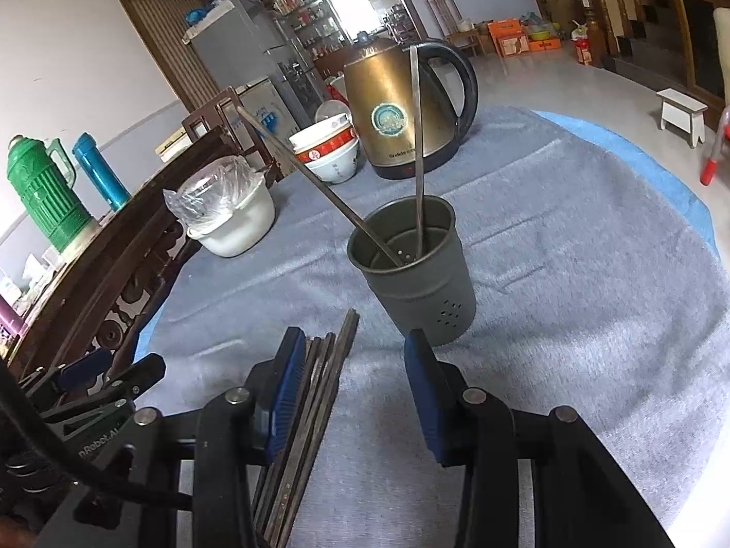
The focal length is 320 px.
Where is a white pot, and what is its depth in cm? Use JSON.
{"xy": [238, 219], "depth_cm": 50.9}
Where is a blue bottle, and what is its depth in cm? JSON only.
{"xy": [100, 173], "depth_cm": 58.8}
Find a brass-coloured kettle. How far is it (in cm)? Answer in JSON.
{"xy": [398, 111], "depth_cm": 41.5}
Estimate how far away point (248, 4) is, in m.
2.19
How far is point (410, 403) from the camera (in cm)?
22.3
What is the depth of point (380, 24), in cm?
366.9
